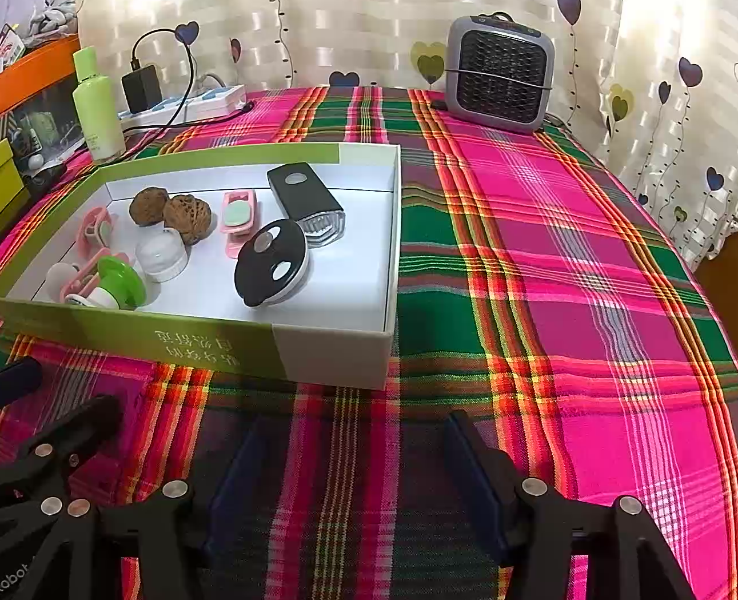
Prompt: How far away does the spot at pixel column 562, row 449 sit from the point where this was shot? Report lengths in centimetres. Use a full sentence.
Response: Along the camera's viewing axis, the spot at pixel column 562, row 449 is 11.2 centimetres out.

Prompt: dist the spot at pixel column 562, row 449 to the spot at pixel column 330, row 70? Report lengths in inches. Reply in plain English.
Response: Straight-line distance, the spot at pixel column 562, row 449 to the spot at pixel column 330, row 70: 21.8 inches.

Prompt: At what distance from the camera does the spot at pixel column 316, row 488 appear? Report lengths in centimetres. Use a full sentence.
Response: The camera sees the spot at pixel column 316, row 488 at a depth of 10.4 centimetres.

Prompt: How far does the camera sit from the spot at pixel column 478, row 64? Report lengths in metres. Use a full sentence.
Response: In this image, the depth of the spot at pixel column 478, row 64 is roughly 0.302 metres.

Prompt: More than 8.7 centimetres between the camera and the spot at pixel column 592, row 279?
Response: Yes

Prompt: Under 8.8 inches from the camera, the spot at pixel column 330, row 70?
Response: No

